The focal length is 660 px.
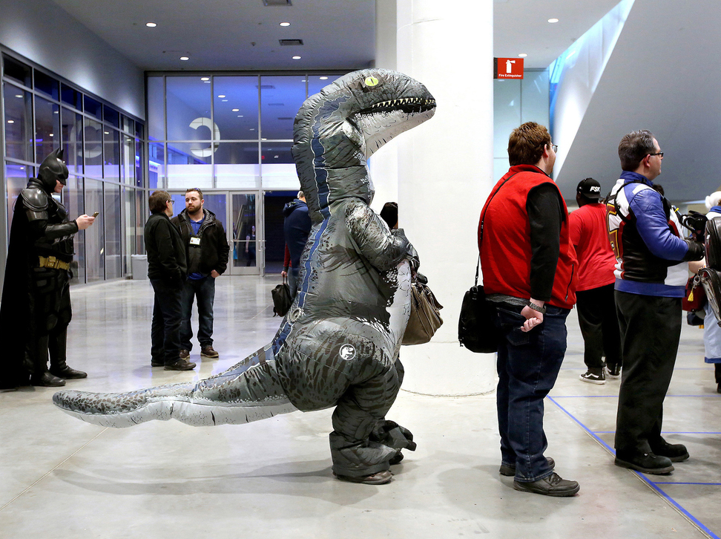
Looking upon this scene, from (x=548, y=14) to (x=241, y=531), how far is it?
13.8 meters

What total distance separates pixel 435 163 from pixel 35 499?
326 cm

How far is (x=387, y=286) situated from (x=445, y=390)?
2.11 meters

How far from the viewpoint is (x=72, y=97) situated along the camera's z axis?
52.0 feet

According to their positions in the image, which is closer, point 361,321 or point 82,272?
point 361,321

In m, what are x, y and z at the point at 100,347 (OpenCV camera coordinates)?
(-2.86, 0.85, 7.27)

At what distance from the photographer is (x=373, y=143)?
3233 millimetres

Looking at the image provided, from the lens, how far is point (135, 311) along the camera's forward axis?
10.6 m

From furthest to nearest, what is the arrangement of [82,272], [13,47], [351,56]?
1. [351,56]
2. [82,272]
3. [13,47]

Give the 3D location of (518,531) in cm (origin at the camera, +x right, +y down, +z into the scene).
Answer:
(63, 104, 262)

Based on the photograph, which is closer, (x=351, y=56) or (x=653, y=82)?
(x=653, y=82)

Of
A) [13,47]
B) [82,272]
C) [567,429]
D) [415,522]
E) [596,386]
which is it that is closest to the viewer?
[415,522]

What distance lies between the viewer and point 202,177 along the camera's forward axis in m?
20.7

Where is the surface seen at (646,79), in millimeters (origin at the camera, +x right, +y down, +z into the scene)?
(5765, -3821, 13405)

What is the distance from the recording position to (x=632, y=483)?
3.13 metres

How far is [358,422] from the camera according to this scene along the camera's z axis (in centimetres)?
306

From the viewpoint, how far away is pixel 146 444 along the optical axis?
3841 mm

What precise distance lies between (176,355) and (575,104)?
12.7m

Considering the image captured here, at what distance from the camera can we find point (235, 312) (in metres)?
10.4

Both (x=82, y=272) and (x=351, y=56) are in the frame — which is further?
(x=351, y=56)

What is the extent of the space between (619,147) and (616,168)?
1417 centimetres

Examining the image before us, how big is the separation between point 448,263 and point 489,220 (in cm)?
185

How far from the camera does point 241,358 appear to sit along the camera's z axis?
6.47m
